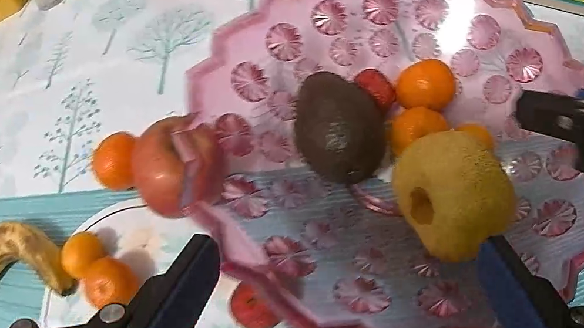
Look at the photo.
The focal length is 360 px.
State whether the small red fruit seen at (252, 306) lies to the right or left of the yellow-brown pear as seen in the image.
Left

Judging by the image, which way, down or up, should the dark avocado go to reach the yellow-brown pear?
Down

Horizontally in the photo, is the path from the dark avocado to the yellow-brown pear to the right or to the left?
Right

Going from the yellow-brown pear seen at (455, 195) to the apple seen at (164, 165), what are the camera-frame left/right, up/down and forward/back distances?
159 millimetres left, 11 millimetres up and 33 millimetres forward

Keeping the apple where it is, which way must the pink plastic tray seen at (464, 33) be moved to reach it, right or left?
Left

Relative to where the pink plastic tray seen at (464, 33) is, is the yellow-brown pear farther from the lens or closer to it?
Closer

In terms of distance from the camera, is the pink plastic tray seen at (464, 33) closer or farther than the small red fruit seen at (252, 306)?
Farther

